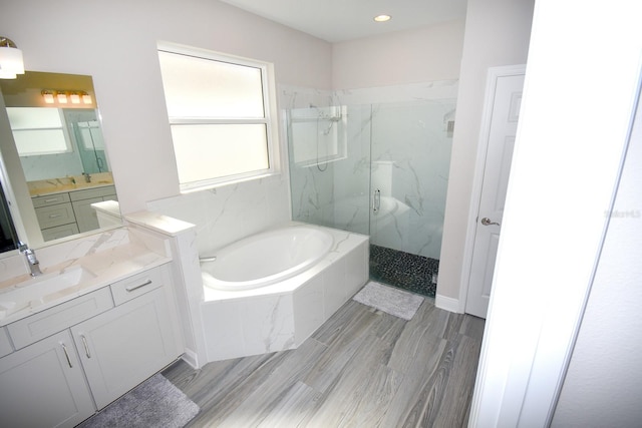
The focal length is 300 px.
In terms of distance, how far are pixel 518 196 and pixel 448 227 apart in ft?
7.23

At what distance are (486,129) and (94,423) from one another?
3.10m

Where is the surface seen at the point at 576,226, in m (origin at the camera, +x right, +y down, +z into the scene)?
(0.38, 0.02, 0.44)

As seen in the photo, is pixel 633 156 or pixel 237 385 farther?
pixel 237 385

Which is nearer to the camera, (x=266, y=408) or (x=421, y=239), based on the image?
(x=266, y=408)

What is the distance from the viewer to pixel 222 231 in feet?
9.21

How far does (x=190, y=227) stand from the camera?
1.88m

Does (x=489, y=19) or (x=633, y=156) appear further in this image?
(x=489, y=19)

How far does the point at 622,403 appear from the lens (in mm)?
515

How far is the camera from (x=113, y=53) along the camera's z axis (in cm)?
194

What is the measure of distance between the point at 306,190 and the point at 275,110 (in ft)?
3.26

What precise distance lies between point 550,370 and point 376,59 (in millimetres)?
3557

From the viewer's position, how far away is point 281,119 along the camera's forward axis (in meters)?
3.16

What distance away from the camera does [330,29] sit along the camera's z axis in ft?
10.2

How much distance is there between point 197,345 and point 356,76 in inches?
129

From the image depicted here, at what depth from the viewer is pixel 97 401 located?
1.70 m

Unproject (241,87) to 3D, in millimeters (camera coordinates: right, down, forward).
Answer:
(-800, -1268, 2967)

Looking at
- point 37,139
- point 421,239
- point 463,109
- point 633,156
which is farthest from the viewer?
point 421,239

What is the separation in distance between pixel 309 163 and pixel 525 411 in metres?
3.23

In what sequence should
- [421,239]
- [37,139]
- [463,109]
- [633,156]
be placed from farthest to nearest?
[421,239] → [463,109] → [37,139] → [633,156]

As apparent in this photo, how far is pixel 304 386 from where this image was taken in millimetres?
1938

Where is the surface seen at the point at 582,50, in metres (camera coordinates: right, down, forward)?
(0.34, -0.21, 0.39)

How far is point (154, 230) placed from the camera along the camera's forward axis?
6.23ft
